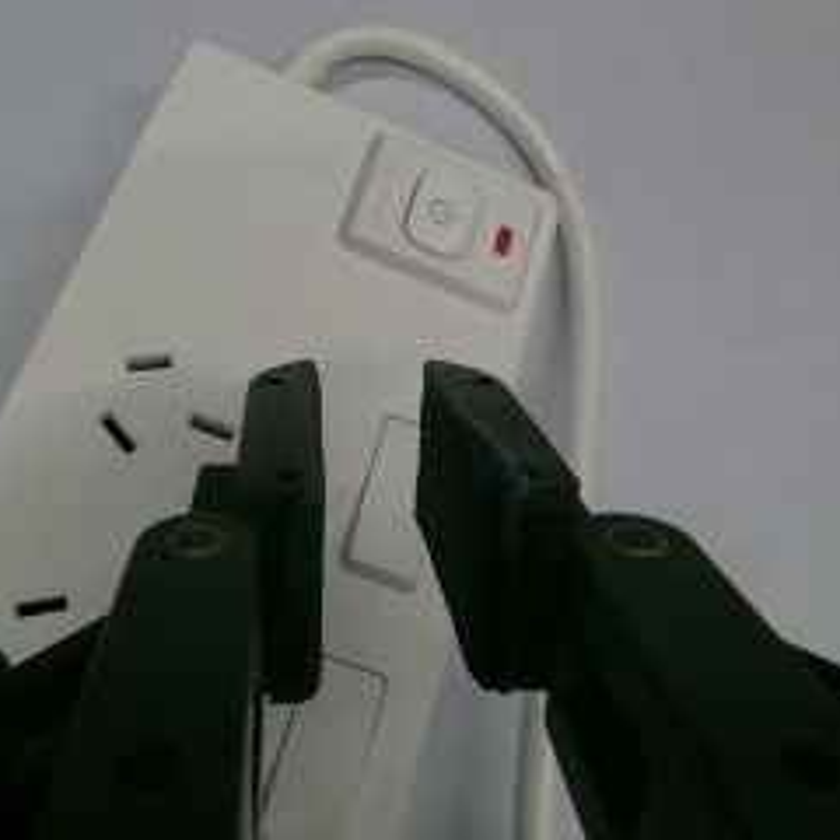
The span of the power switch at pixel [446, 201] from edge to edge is 13 millimetres.
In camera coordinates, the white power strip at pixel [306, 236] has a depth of 147 millimetres.
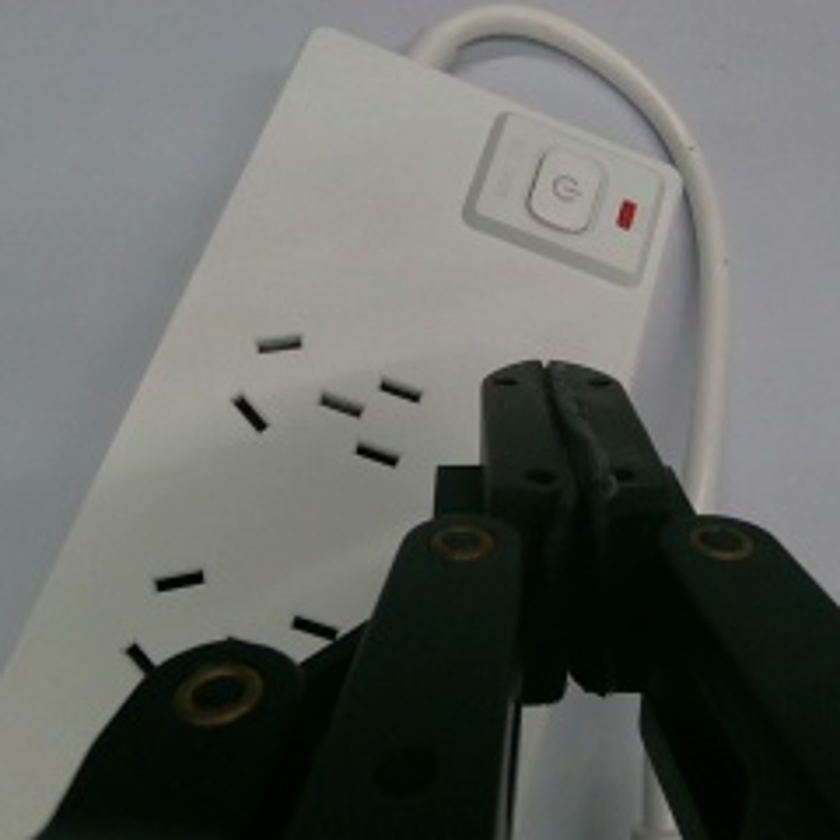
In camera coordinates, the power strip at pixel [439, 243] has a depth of 149 millimetres.
